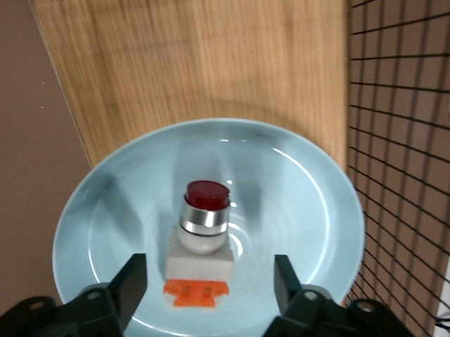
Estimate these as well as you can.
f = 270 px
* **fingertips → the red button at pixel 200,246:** 1 in
